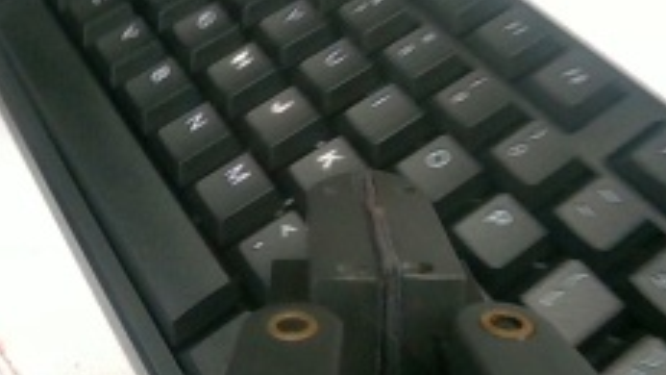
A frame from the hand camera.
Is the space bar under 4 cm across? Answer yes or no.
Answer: yes
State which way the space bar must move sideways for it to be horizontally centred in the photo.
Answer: right
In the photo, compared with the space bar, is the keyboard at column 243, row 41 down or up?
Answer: up
